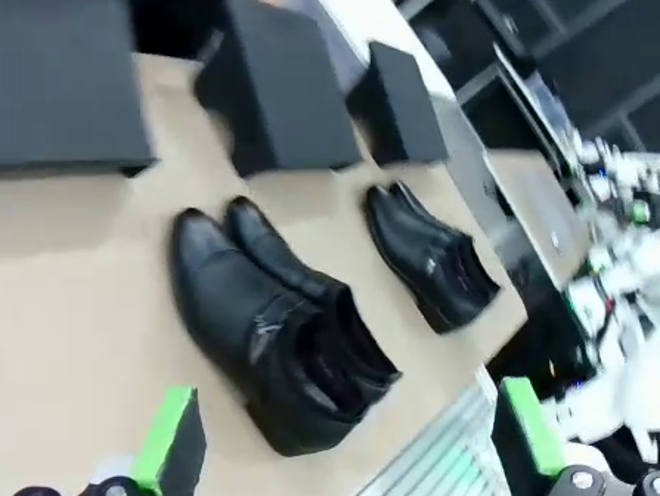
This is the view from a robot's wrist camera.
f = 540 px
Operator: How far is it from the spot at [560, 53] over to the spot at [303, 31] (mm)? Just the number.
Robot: 4693
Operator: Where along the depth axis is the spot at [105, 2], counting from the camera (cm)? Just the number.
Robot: 47.6
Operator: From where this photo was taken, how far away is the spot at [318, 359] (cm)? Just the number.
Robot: 48.7
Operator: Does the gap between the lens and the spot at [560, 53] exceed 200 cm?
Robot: Yes
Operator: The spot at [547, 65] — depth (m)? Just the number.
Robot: 4.684
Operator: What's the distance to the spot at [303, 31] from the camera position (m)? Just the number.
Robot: 0.769
